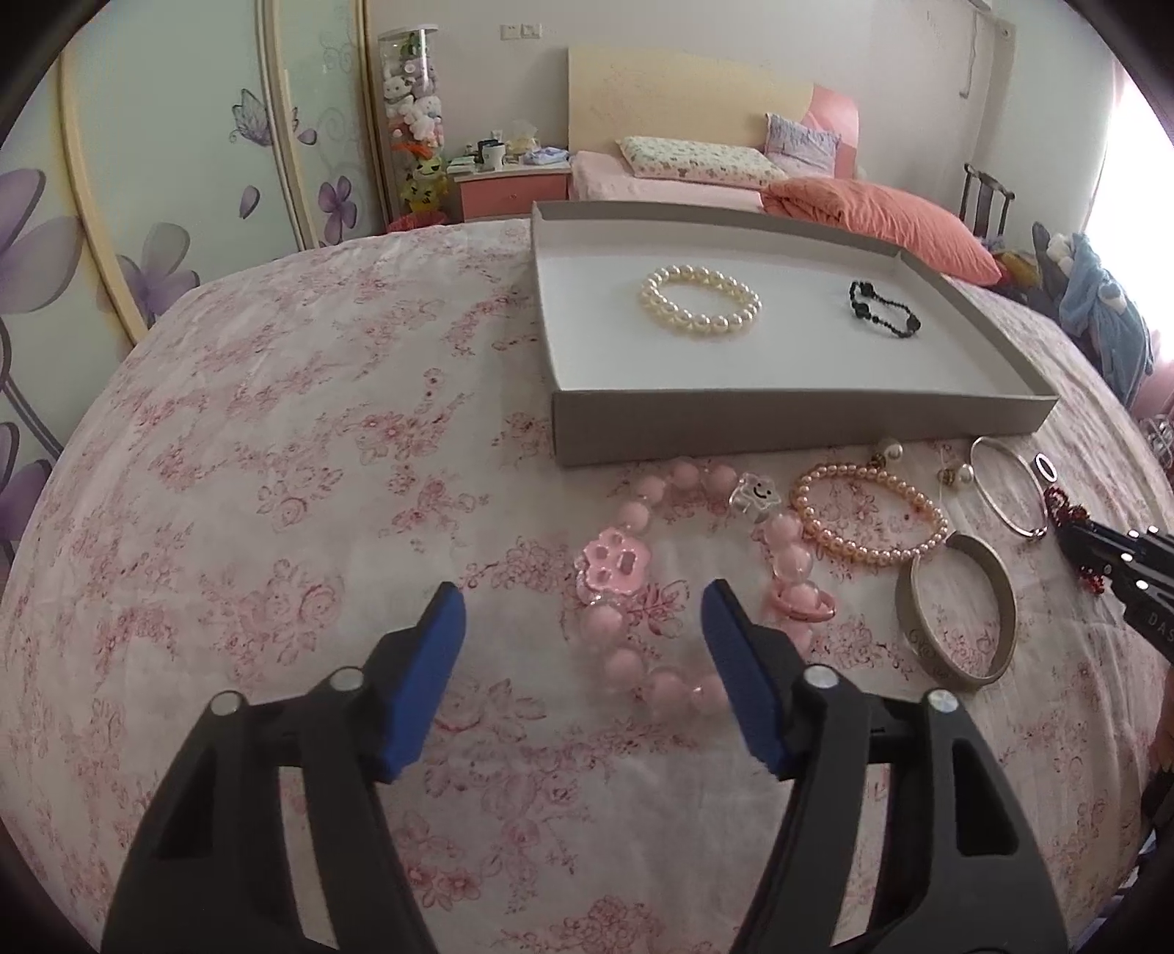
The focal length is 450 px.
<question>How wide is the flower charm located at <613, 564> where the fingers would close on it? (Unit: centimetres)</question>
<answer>1.9</answer>
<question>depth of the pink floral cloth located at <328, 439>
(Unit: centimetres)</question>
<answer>16.9</answer>
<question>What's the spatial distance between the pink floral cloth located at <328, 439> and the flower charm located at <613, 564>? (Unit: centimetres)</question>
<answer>13.0</answer>
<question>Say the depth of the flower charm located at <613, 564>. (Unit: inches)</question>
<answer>5.1</answer>
